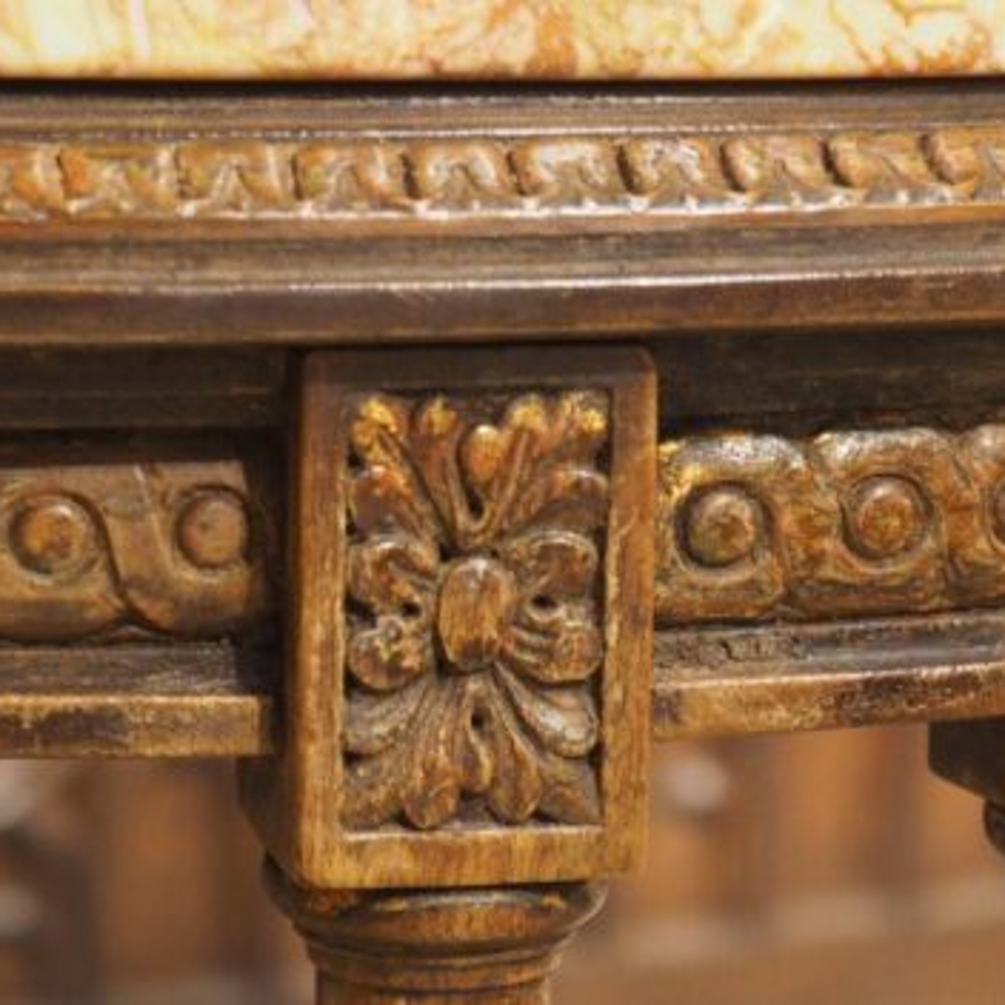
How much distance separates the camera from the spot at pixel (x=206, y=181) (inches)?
38.2 inches

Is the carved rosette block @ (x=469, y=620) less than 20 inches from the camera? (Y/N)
N

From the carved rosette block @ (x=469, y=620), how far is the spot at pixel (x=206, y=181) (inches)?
3.3 inches

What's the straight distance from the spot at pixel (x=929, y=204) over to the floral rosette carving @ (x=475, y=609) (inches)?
3.8 inches

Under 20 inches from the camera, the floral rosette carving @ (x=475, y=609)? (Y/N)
N

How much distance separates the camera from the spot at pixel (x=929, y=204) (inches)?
39.0 inches

